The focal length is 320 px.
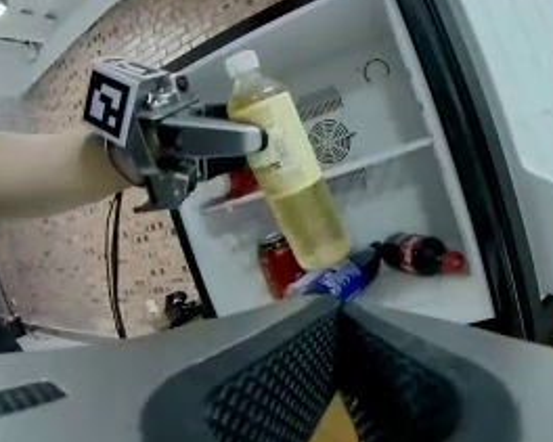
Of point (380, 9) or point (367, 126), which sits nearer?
point (380, 9)

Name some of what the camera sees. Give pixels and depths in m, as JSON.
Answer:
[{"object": "bottle", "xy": [285, 166], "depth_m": 0.272}]

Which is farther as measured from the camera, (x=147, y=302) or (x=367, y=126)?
(x=147, y=302)

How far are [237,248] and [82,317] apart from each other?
373.0 centimetres

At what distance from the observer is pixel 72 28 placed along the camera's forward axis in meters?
2.46

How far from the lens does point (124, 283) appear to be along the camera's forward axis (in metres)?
2.77

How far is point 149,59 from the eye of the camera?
1.99 metres

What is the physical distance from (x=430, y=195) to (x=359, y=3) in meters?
0.37

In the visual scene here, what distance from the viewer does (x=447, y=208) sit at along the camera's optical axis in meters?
0.54

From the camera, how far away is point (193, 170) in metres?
0.31

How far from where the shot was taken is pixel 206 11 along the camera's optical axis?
168.2 centimetres

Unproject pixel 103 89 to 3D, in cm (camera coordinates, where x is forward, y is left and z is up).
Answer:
(25.9, 15.8, 10.8)

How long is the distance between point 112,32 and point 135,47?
37.1 cm

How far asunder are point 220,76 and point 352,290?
421 mm

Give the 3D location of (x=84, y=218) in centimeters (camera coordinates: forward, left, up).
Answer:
(291.5, 179.4, -4.1)

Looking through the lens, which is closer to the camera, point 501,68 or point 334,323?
point 334,323

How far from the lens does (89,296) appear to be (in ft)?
10.71

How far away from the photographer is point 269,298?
662 mm
